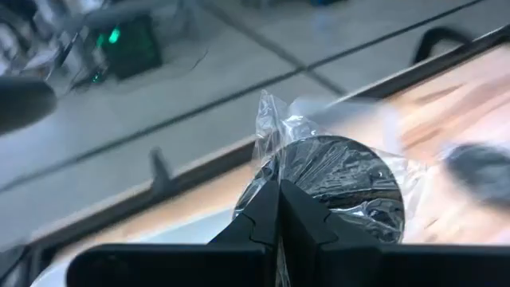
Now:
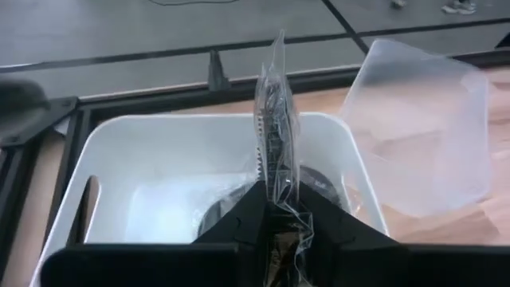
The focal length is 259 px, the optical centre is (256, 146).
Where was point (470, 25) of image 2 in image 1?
[401, 32]
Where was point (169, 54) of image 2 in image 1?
[139, 135]
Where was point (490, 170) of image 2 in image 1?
[430, 188]
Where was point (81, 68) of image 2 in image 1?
[56, 174]
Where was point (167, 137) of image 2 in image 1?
hidden
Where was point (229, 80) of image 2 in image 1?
[173, 176]
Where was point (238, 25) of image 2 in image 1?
[198, 90]
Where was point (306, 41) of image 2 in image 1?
[264, 87]
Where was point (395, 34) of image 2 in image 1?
[341, 57]
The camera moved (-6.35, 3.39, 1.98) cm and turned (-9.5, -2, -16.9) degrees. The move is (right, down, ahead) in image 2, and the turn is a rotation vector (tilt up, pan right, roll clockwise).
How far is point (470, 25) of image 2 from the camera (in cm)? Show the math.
Match in image 1: (401, 32)
Lens distortion: small
Corrected for the turn = (401, 32) rotated by (9.5, 2, 16.9) degrees = (462, 29)
Disparity in x = 462 - 470 = -8 px, too small to triangulate
Estimated depth ≈ 239.9 cm
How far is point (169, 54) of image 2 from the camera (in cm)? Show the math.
Match in image 1: (139, 135)
Lens distortion: small
Corrected for the turn = (139, 135) rotated by (9.5, 2, 16.9) degrees = (161, 59)
Disparity in x = 161 - 169 = -8 px, too small to triangulate
Estimated depth ≈ 184.2 cm
